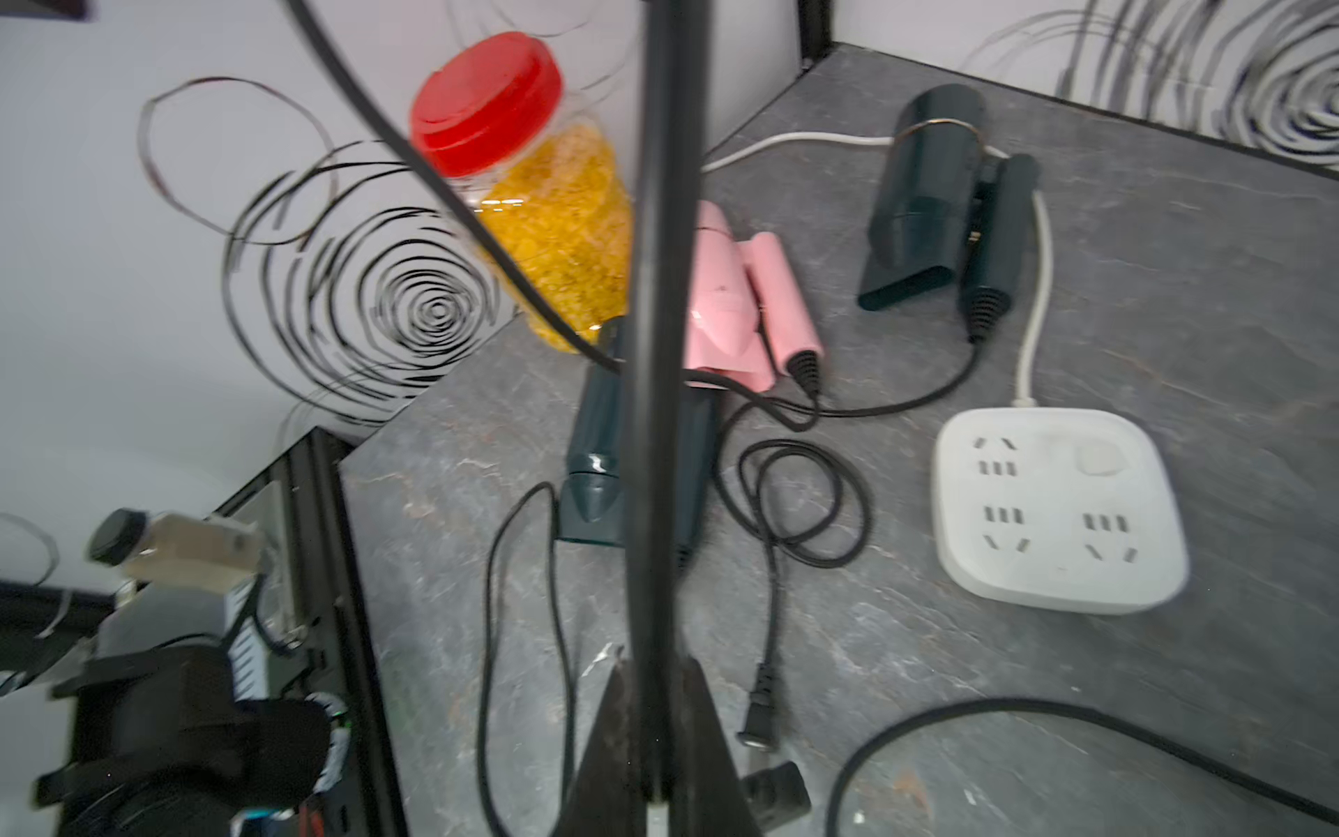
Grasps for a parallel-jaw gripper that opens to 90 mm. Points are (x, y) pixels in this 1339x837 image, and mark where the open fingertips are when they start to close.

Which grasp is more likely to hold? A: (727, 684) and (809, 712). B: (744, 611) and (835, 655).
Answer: A

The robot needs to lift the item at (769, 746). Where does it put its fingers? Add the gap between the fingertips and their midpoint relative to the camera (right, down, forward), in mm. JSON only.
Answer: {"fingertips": [[732, 695], [794, 700]], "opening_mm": 35, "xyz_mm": [61, 150, 267]}

